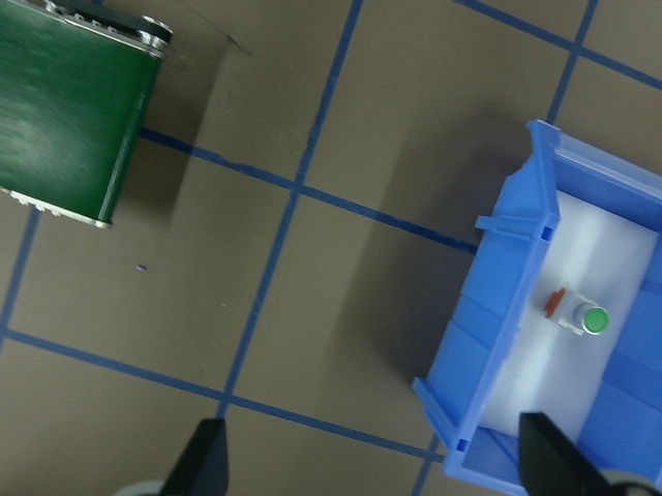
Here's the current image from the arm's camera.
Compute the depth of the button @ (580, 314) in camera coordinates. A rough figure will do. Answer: approx. 49 cm
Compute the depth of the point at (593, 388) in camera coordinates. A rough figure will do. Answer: approx. 56 cm
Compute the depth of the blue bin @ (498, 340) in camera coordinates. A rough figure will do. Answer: approx. 40 cm
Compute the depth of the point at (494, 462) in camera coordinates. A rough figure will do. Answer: approx. 46 cm
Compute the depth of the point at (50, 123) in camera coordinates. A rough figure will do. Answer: approx. 41 cm
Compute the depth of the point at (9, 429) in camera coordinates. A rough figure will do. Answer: approx. 51 cm
